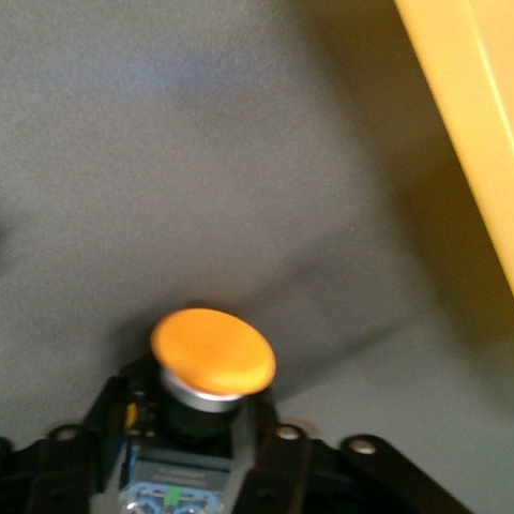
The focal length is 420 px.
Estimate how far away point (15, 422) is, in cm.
16.0
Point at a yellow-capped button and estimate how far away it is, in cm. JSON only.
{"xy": [211, 348], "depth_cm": 13.0}
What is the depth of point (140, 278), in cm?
14.5
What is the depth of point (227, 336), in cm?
13.5
